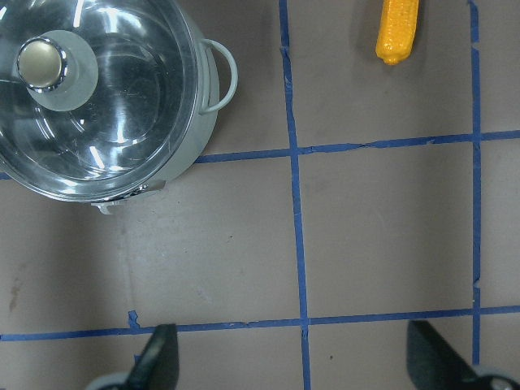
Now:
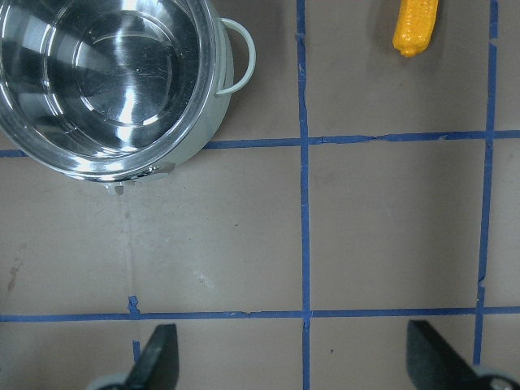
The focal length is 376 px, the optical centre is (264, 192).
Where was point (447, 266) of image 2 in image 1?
[441, 269]
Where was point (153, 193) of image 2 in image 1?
[148, 209]
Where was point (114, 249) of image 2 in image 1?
[111, 265]
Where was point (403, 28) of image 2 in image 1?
[385, 38]
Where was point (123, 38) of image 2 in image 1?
[109, 60]
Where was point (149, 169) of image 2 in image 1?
[140, 188]
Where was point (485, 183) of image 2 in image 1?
[475, 185]
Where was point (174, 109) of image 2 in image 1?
[162, 127]
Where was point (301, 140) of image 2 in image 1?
[291, 151]
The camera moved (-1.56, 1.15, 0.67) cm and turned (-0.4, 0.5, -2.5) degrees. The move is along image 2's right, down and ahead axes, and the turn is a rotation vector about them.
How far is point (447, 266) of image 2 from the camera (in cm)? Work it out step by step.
Same point in image 1: (441, 269)
Lens distortion: small
With the camera's turn undone = (441, 269) rotated by (0.4, -0.5, 2.5) degrees = (433, 273)
Parallax in x = 433 − 447 = -14 px
Pixels from centre = 433 − 264 = 169 px
Depth = (focal length × move right − pixels from centre × move ahead) / parallax = (376 × (-1.56) − 169 × 0.67) / (-14) = (-586.56 − 113.23) / (-14) = -699.79 / (-14) = 50.0 cm
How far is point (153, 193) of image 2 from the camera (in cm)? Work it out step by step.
Same point in image 1: (148, 209)
Lens distortion: small
With the camera's turn undone = (148, 209) rotated by (0.4, -0.5, 2.5) degrees = (144, 201)
Parallax in x = 144 − 153 = -9 px, too small to triangulate
Depth by eye ≈ 50.9 cm
